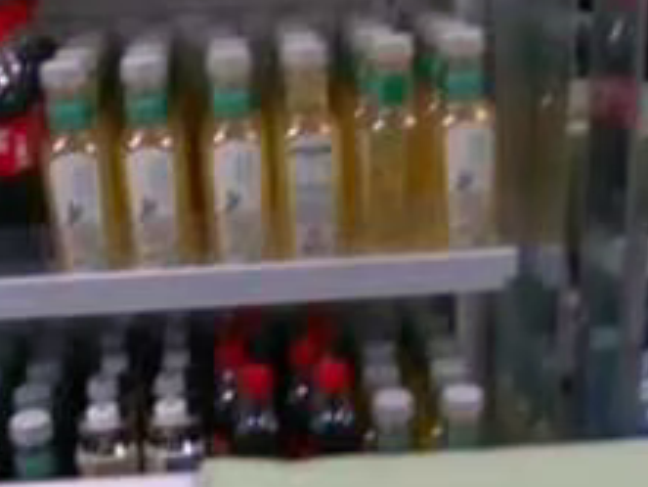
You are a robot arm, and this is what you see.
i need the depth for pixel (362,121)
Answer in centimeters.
91.1 centimeters
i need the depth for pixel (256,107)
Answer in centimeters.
90.5 centimeters
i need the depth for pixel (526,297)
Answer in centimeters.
92.0 centimeters
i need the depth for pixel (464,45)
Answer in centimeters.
90.1 centimeters
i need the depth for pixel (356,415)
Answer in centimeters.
99.6 centimeters
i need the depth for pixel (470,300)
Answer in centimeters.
114.0 centimeters
